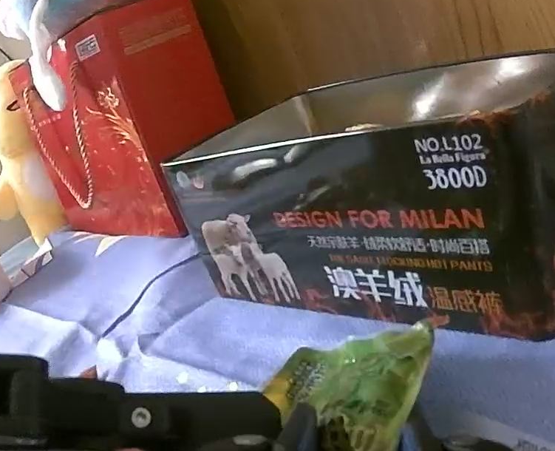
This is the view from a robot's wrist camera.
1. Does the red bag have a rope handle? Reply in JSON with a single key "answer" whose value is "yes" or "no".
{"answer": "yes"}
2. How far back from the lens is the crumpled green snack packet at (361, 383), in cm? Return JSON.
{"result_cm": 13.8}
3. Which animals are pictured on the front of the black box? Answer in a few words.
Sheep
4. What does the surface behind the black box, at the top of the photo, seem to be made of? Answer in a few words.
Brown wood
